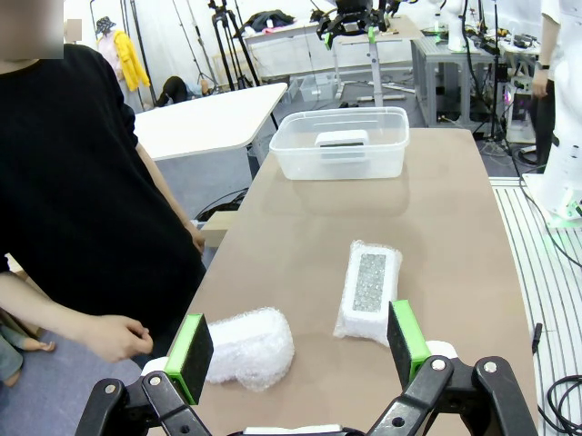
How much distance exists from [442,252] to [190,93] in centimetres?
452.0

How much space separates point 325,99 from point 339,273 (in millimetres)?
3151

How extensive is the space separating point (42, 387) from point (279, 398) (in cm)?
198.6

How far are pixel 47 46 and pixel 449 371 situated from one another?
1.994ft

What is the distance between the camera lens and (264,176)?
87.0 centimetres

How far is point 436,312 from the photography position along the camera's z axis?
0.483m

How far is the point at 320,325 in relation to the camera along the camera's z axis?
1.682ft

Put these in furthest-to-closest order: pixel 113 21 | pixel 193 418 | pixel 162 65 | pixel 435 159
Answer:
pixel 162 65 → pixel 113 21 → pixel 435 159 → pixel 193 418

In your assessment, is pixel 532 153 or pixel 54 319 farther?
pixel 532 153

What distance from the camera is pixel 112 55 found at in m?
3.116

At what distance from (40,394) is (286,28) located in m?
3.779

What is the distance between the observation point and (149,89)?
3881 millimetres

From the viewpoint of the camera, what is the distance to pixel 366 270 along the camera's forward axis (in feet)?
1.664

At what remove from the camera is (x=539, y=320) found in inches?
20.80

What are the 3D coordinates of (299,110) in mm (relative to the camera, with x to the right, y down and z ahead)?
(59, -1167, 3273)

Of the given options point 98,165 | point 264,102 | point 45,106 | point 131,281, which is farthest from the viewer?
point 264,102

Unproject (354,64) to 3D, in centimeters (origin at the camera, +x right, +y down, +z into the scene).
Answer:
(73.1, -192.6, 365.3)

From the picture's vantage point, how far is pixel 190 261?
75.0 centimetres

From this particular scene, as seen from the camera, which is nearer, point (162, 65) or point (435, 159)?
point (435, 159)

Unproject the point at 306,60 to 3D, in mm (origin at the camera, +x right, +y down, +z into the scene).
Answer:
(153, -1922, 3570)

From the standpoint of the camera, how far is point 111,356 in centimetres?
43.4

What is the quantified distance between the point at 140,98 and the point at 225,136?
3385 millimetres

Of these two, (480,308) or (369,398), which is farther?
(480,308)
